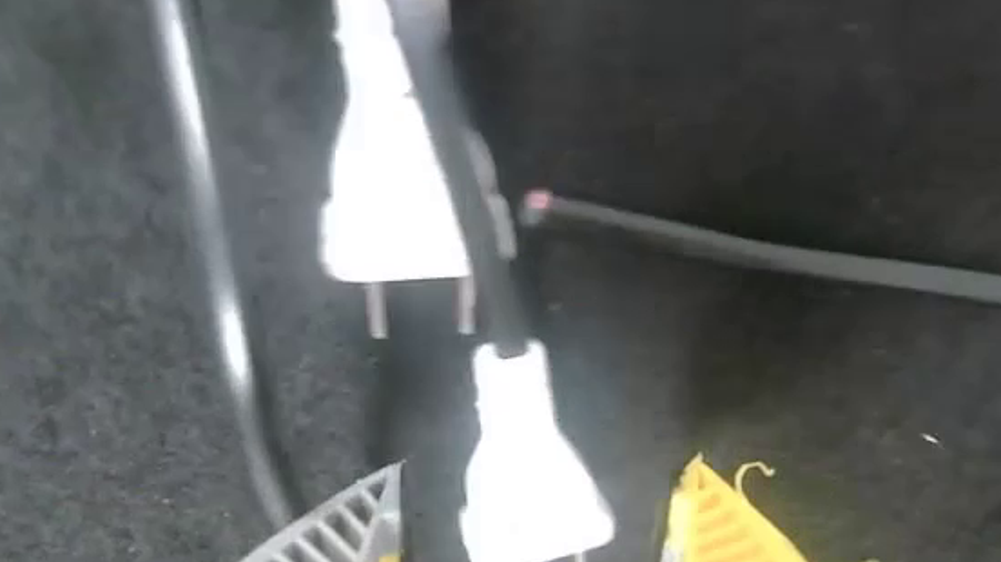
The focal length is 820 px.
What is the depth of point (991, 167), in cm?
11.4
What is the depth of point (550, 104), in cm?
10.3
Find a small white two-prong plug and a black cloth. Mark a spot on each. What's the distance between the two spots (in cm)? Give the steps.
Small white two-prong plug: pixel (537, 494), depth ≈ 12.3 cm
Black cloth: pixel (77, 310), depth ≈ 11.0 cm
Gap across the image ≈ 6.7 cm
Depth gap = 12.3 - 11.0 = 1.3 cm
Straight-line distance = sqrt(gap across the image^2 + depth gap^2) = sqrt(6.7^2 + 1.3^2) = 6.8 cm
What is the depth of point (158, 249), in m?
0.106
